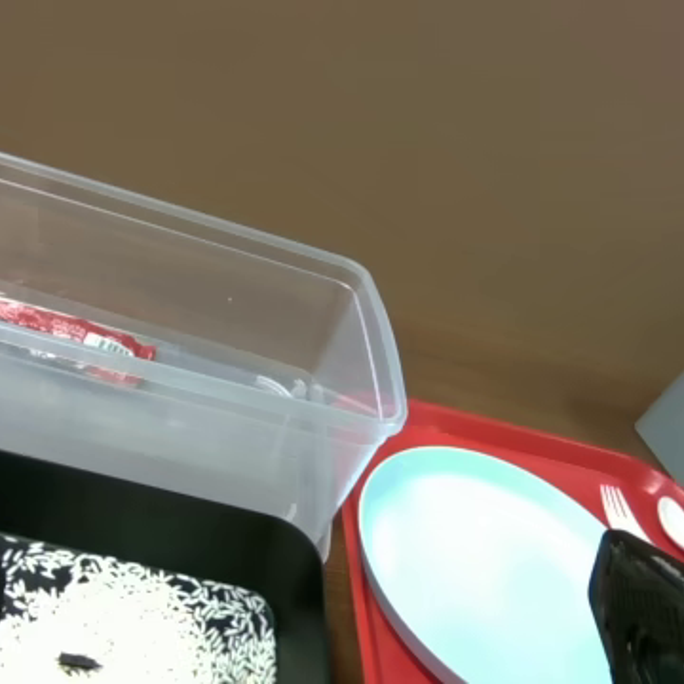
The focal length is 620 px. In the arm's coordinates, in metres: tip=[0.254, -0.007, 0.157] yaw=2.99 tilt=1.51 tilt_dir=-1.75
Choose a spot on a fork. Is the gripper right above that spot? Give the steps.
Fork: pixel (620, 513)
Where the gripper would land: below the image
Gap right in the image ≈ 0.295 m
Gap up in the image ≈ 0.252 m
Image right, in the arm's axes = (cos(yaw), sin(yaw)) = (cos(2.99), sin(2.99)) = (-0.989, 0.151)
Image up, in the arm's axes = (-sin(yaw), cos(yaw)) = (-0.151, -0.989)
Move = gap right × image right + gap up × image up = 0.295 × (-0.989, 0.151) + 0.252 × (-0.151, -0.989) = (-0.330, -0.205) m
New position = tip + move = (0.254, -0.007) + (-0.330, -0.205) = (-0.076, -0.212) m
Distance to move = √((-0.330)² + (-0.205)²) = 0.388 m
Lined up (within 0.02 m)? 0.388 ≥ 0.02, so no
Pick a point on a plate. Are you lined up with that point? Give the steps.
Plate: pixel (479, 540)
Where the gripper would land: below the image
Gap right in the image ≈ 0.170 m
Gap up in the image ≈ 0.197 m
Image right, in the arm's axes = (cos(yaw), sin(yaw)) = (cos(2.99), sin(2.99)) = (-0.989, 0.151)
Image up, in the arm's axes = (-sin(yaw), cos(yaw)) = (-0.151, -0.989)
Move = gap right × image right + gap up × image up = 0.170 × (-0.989, 0.151) + 0.197 × (-0.151, -0.989) = (-0.198, -0.169) m
New position = tip + move = (0.254, -0.007) + (-0.198, -0.169) = (0.056, -0.176) m
Distance to move = √((-0.198)² + (-0.169)²) = 0.260 m
Lined up (within 0.02 m)? 0.260 ≥ 0.02, so no
